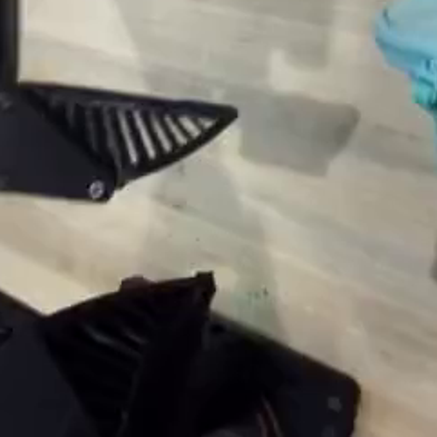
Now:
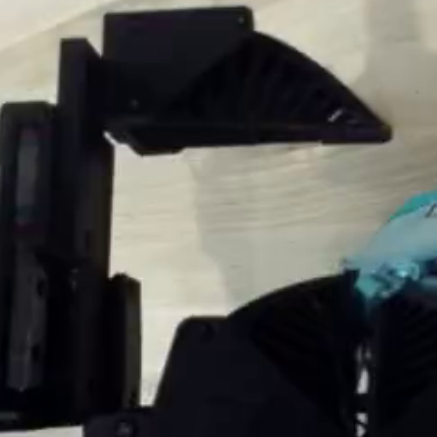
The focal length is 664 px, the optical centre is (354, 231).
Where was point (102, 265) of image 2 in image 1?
moved
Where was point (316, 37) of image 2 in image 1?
out of view
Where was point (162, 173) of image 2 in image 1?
out of view
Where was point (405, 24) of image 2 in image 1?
out of view
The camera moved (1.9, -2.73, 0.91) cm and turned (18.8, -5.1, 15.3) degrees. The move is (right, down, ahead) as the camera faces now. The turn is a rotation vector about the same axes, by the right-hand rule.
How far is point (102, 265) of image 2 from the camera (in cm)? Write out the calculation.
In image 1: it moved, so can't triangulate
Estimated depth ≈ 22.8 cm
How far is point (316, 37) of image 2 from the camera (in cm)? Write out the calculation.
In image 1: out of view, so can't triangulate
Estimated depth ≈ 38.9 cm
